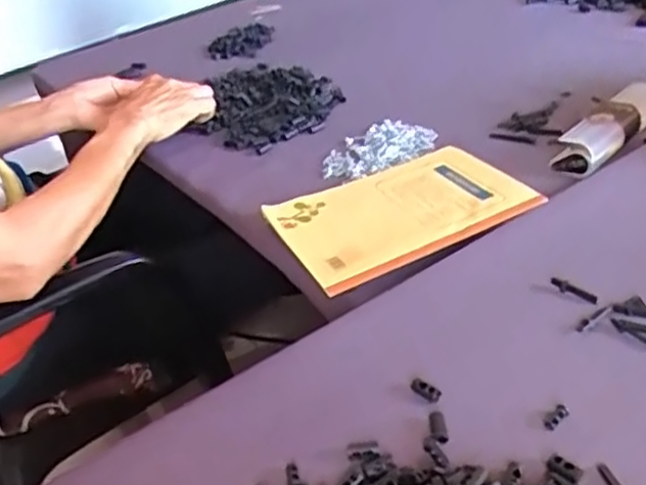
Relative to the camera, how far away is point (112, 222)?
2.316ft

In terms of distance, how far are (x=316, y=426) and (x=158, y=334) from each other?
0.424m

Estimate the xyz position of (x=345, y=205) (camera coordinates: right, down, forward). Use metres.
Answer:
(0.021, -0.034, 0.644)

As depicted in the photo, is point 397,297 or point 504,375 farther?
point 397,297

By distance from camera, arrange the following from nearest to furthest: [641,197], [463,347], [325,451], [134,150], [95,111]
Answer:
[325,451] → [463,347] → [641,197] → [134,150] → [95,111]

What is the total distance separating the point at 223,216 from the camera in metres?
0.663

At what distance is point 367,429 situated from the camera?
0.413m

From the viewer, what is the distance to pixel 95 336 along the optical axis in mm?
743

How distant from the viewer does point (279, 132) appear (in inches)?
31.93

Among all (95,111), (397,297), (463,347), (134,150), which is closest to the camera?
(463,347)

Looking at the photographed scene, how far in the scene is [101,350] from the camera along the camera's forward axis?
77.0 centimetres

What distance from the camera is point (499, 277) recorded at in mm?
514

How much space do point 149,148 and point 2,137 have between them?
0.208 meters

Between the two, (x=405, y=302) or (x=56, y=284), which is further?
(x=56, y=284)

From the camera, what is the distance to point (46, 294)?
2.112 feet

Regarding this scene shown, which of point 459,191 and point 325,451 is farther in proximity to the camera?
point 459,191

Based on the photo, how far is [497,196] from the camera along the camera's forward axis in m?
0.620

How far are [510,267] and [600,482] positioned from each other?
187 mm

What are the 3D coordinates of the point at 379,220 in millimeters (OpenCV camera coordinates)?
(49, -19, 603)

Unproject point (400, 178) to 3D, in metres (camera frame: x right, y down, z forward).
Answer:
(0.074, -0.061, 0.676)

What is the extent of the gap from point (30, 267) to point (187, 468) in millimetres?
292

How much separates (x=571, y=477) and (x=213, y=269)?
47.1cm

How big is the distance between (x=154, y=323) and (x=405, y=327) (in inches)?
15.15
